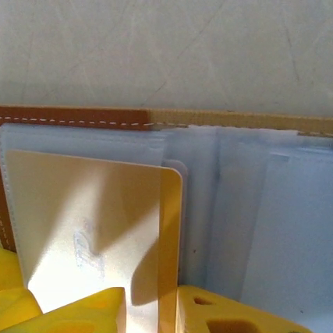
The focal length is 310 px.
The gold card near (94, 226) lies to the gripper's left.
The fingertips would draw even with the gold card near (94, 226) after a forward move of 0.6 cm.
